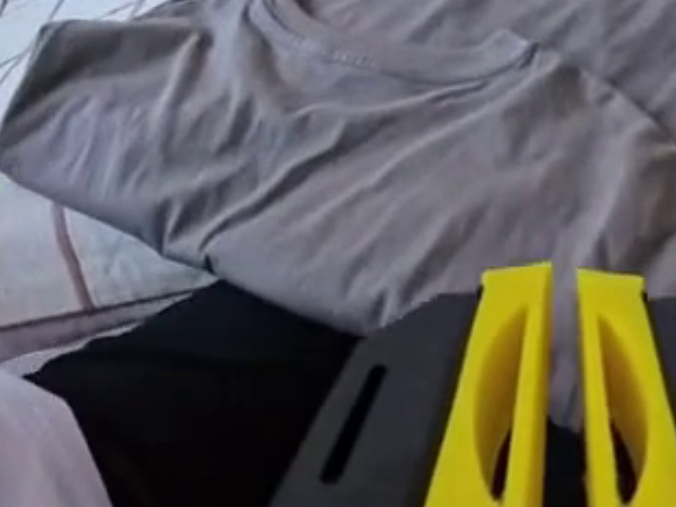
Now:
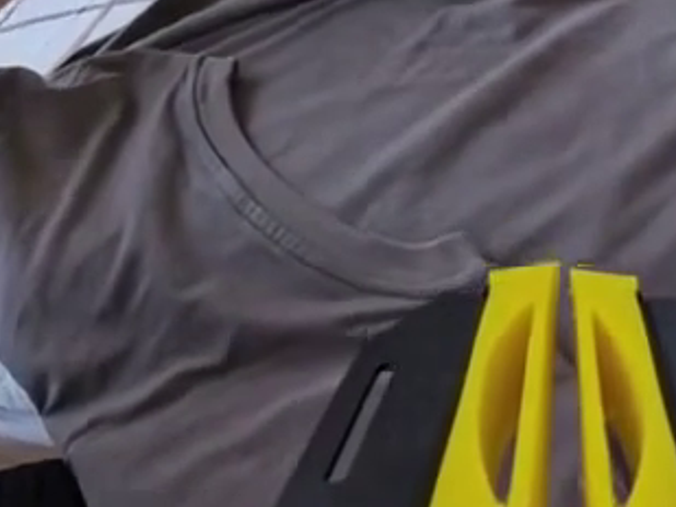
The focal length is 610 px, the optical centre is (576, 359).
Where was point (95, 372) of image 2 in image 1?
[214, 190]
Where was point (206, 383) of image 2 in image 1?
[322, 166]
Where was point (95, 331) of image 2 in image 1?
[214, 161]
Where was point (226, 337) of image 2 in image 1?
[335, 130]
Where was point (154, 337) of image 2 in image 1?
[271, 150]
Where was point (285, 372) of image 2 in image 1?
[391, 143]
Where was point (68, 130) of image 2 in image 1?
[155, 49]
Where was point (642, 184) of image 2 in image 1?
out of view
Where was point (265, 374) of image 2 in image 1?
[375, 149]
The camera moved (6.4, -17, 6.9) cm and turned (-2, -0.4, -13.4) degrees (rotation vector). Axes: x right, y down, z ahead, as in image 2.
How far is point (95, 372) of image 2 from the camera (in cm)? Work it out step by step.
Match in image 1: (214, 190)
Lens distortion: too large to triangulate
Depth ≈ 25.9 cm
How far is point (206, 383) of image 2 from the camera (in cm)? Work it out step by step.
Match in image 1: (322, 166)
Lens distortion: too large to triangulate
Depth ≈ 26.1 cm
